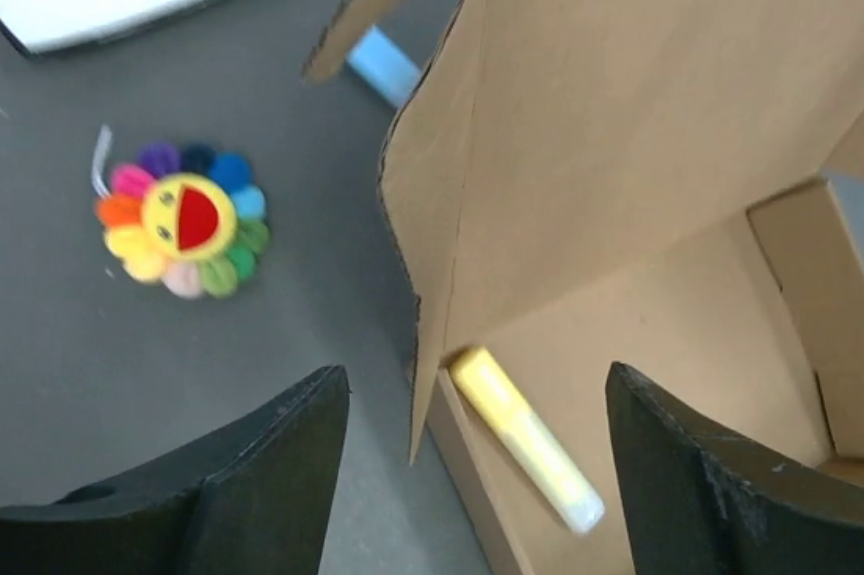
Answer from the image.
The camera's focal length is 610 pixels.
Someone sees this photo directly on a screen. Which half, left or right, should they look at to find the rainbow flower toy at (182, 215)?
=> left
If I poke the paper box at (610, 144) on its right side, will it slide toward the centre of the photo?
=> yes
